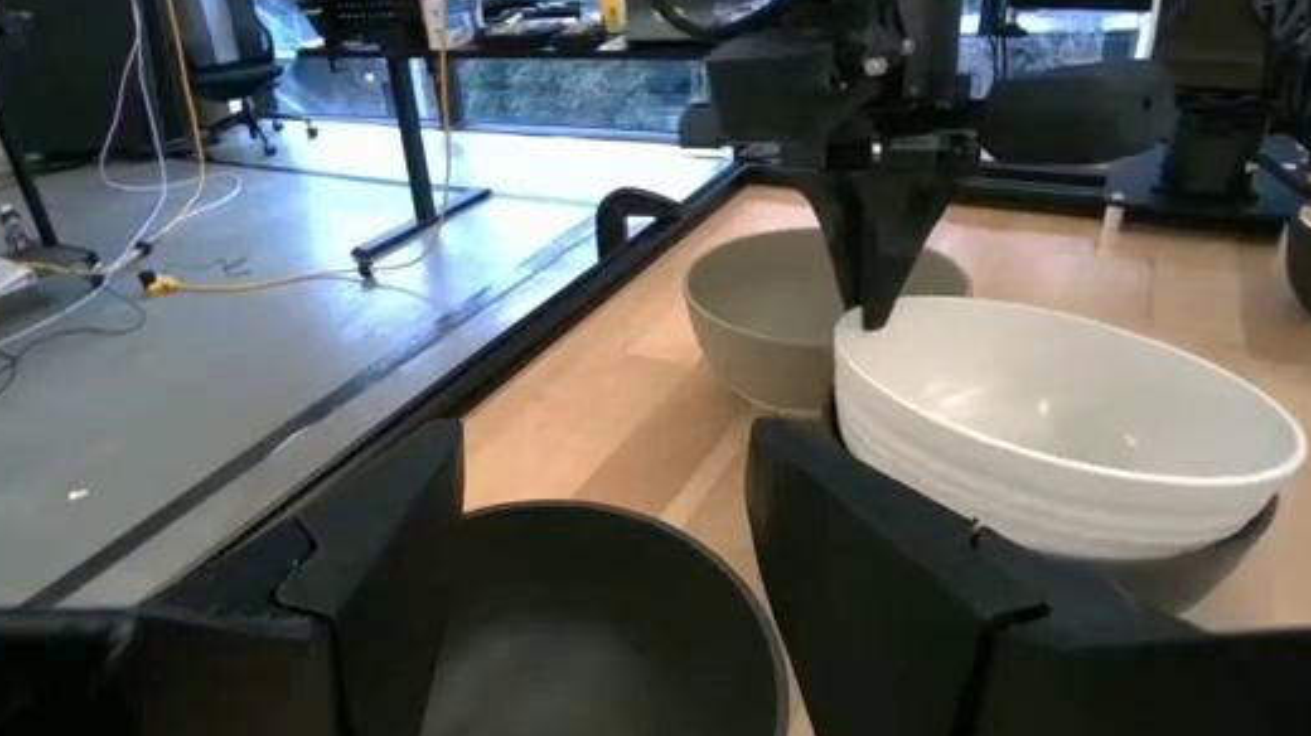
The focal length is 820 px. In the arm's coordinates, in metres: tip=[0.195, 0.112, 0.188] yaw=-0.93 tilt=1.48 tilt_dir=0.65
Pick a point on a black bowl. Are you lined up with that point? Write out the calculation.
Black bowl: pixel (611, 656)
Where the gripper would land if lowered straight down: below the picture
Gap right in the picture ≈ 0.000 m
Gap up in the picture ≈ 0.124 m
Picture right, in the arm's axes = (cos(yaw), sin(yaw)) = (cos(-0.93), sin(-0.93)) = (0.598, -0.802)
Picture up, in the arm's axes = (-sin(yaw), cos(yaw)) = (0.802, 0.598)
Move = gap right × picture right + gap up × picture up = 0.000 × (0.598, -0.802) + 0.124 × (0.802, 0.598) = (0.099, 0.074) m
Target = tip + move = (0.195, 0.112) + (0.099, 0.074) = (0.294, 0.186) m
Length of the move = √(0.099² + 0.074²) = 0.124 m
Lined up (within 0.02 m)? 0.124 ≥ 0.02, so no
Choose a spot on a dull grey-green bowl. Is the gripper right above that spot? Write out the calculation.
Dull grey-green bowl: pixel (762, 286)
Where the gripper would land if lowered straight down: below the picture
Gap right in the picture ≈ 0.117 m
Gap up in the picture ≈ 0.379 m
Picture right, in the arm's axes = (cos(yaw), sin(yaw)) = (cos(-0.93), sin(-0.93)) = (0.598, -0.802)
Picture up, in the arm's axes = (-sin(yaw), cos(yaw)) = (0.802, 0.598)
Move = gap right × picture right + gap up × picture up = 0.117 × (0.598, -0.802) + 0.379 × (0.802, 0.598) = (0.374, 0.133) m
Target = tip + move = (0.195, 0.112) + (0.374, 0.133) = (0.569, 0.245) m
Length of the move = √(0.374² + 0.133²) = 0.397 m
Lined up (within 0.02 m)? 0.397 ≥ 0.02, so no
